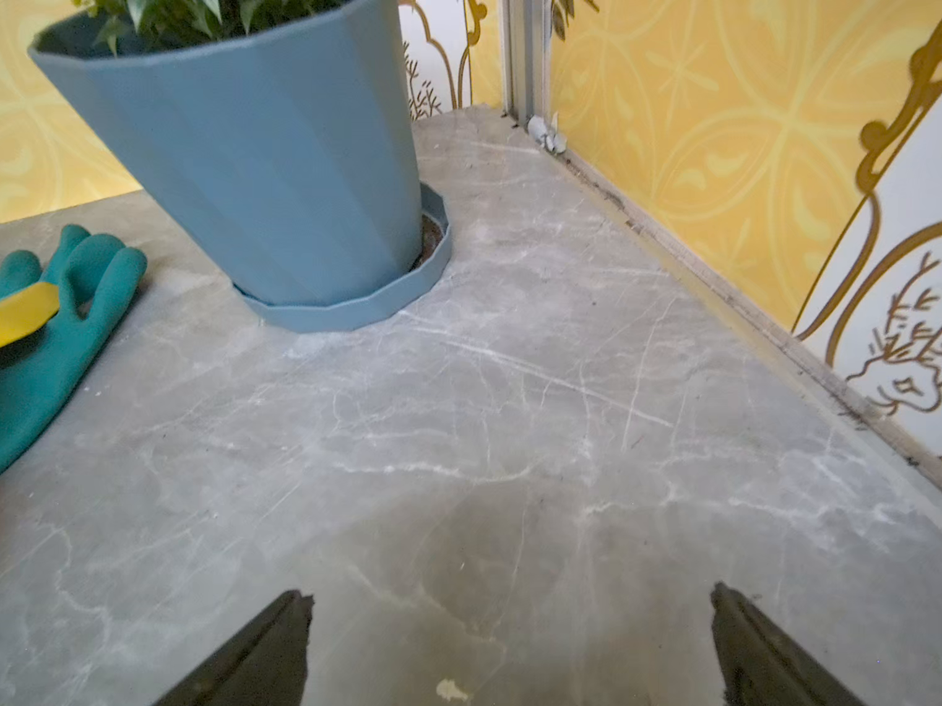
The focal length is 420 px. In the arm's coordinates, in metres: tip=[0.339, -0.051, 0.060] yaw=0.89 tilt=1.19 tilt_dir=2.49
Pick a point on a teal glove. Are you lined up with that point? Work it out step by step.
Teal glove: pixel (9, 390)
Going straight down, the gripper lands at: (508, 660)
Offset right in the image ≈ -0.245 m
Offset up in the image ≈ 0.102 m
Image right, in the arm's axes = (cos(yaw), sin(yaw)) = (cos(0.89), sin(0.89)) = (0.629, 0.777)
Image up, in the arm's axes = (-sin(yaw), cos(yaw)) = (-0.777, 0.629)
Move = offset right * image right + offset up * image up = -0.245 * (0.629, 0.777) + 0.102 * (-0.777, 0.629) = (-0.233, -0.126) m
Goal = tip + move = (0.339, -0.051) + (-0.233, -0.126) = (0.106, -0.177) m
Distance to move = sqrt((-0.233)^2 + (-0.126)^2) = 0.265 m
Lined up (within 0.02 m)? 0.265 >= 0.02, so no
